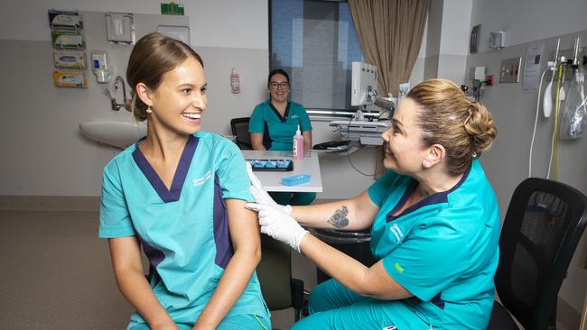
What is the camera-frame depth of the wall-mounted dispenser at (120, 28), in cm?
318.2
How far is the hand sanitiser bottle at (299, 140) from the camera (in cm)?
222.9
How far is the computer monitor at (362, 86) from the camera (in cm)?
273.6
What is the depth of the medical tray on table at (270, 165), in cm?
194.2
